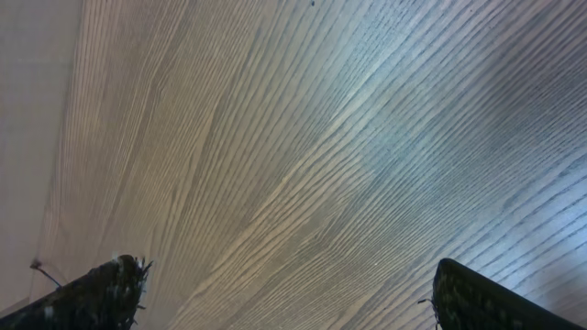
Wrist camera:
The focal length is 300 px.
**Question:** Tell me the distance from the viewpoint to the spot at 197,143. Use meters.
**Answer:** 0.397 m

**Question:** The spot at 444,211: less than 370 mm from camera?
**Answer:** Yes

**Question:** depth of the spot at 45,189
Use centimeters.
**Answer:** 61.4 cm

